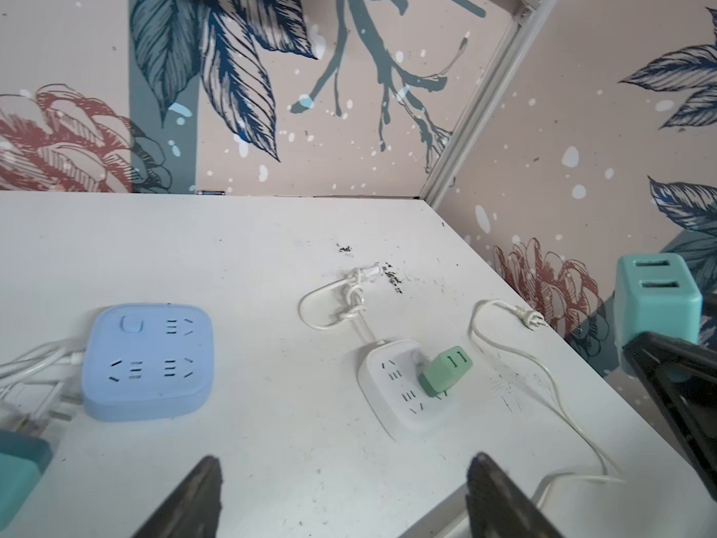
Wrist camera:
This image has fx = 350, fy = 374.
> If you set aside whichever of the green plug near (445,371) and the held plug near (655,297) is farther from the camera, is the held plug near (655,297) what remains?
yes
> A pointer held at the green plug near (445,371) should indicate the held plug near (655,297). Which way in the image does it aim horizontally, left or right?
right
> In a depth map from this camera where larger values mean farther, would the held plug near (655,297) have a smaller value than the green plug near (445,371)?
yes
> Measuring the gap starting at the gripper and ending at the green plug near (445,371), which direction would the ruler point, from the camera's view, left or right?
right
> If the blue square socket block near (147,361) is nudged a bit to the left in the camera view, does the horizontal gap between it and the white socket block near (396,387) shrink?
no
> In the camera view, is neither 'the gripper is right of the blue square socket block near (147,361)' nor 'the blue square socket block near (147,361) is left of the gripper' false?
yes
